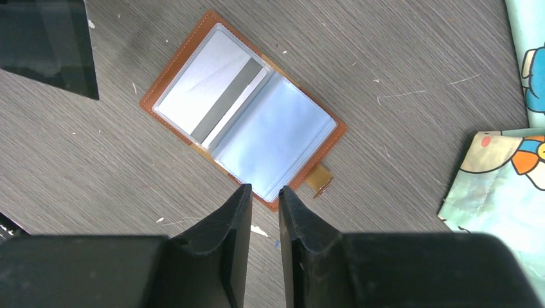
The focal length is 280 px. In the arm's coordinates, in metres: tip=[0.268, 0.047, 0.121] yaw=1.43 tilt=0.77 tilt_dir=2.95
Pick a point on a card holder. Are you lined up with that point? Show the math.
Card holder: pixel (222, 96)
Where the gripper would land if lowered vertically: (260, 166)
Gap right in the picture ≈ -0.032 m
Gap up in the picture ≈ 0.060 m
Picture right, in the arm's axes = (cos(yaw), sin(yaw)) = (cos(1.43), sin(1.43)) = (0.140, 0.990)
Picture up, in the arm's axes = (-sin(yaw), cos(yaw)) = (-0.990, 0.140)
Move = gap right × picture right + gap up × picture up = -0.032 × (0.140, 0.990) + 0.060 × (-0.990, 0.140) = (-0.064, -0.023) m
New position = tip + move = (0.268, 0.047) + (-0.064, -0.023) = (0.204, 0.024) m
Length of the move = √((-0.064)² + (-0.023)²) = 0.068 m
Lined up (within 0.02 m)? 0.068 ≥ 0.02, so no
